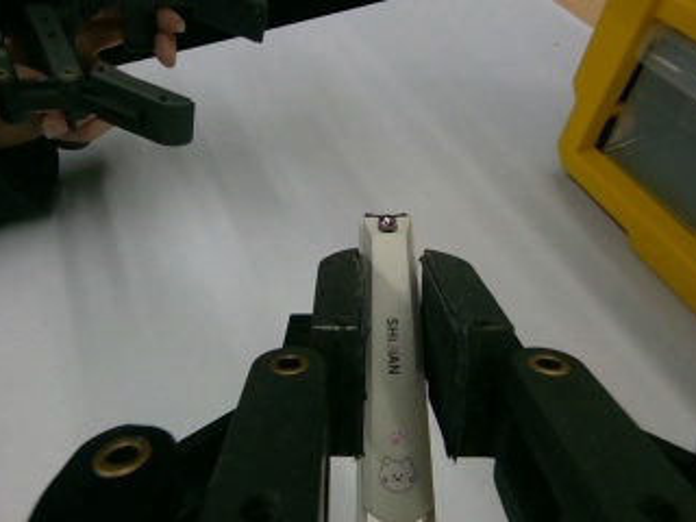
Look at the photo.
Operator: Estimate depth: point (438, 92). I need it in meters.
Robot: 0.361 m
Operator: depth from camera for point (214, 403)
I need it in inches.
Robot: 9.0 in
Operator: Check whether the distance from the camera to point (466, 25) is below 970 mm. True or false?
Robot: true
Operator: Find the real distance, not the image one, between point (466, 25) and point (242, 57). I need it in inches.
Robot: 7.8 in
